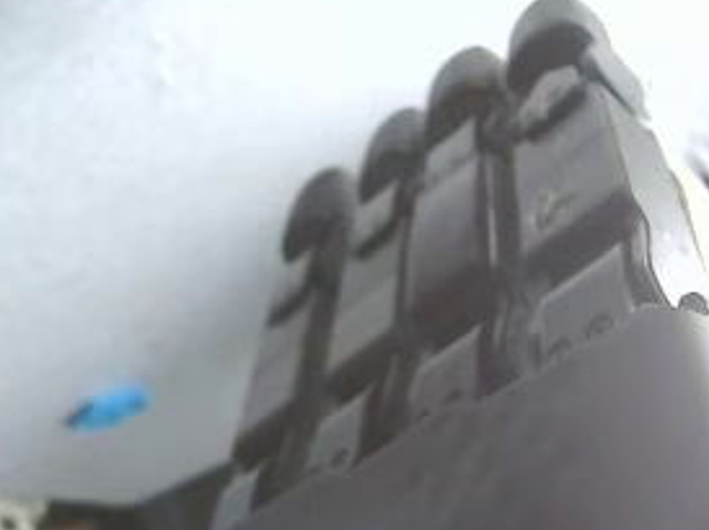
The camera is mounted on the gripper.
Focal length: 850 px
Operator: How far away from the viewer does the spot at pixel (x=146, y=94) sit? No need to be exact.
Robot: 0.27 metres.
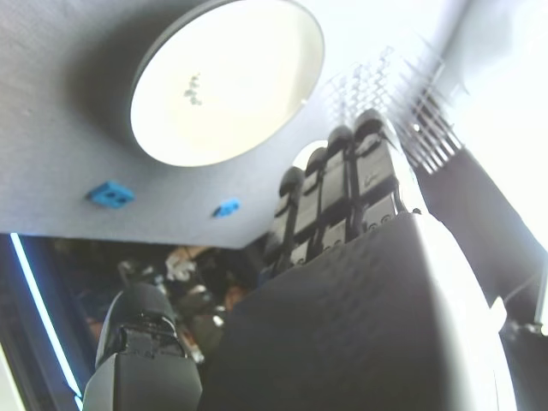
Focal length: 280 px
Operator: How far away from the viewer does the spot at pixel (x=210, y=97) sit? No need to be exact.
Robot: 0.27 metres.
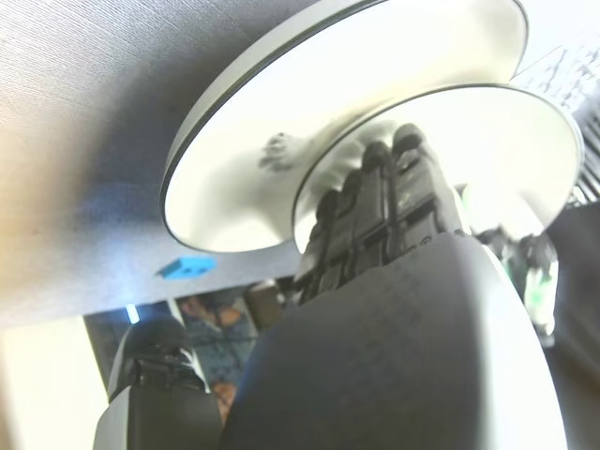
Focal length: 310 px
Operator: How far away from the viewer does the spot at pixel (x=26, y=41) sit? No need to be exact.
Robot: 0.07 metres.
